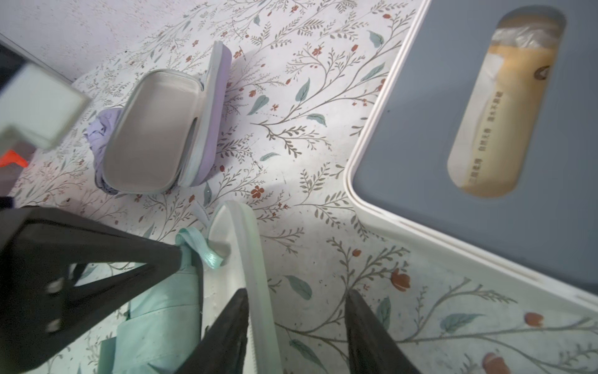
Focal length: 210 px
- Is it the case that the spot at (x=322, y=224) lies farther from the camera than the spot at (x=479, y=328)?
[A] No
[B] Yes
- B
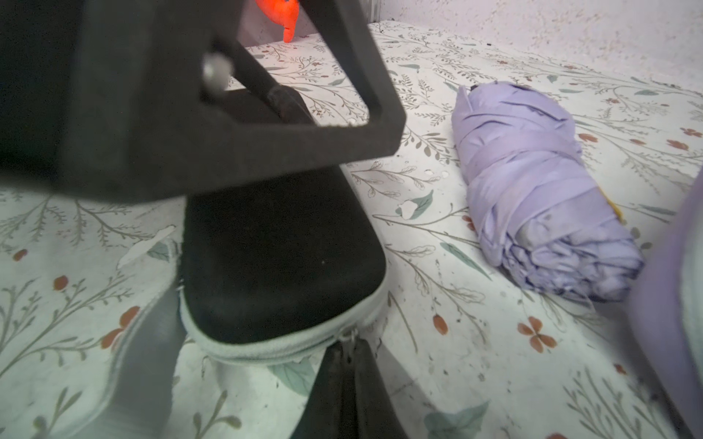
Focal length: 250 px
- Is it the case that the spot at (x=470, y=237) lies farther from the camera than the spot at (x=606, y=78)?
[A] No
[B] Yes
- A
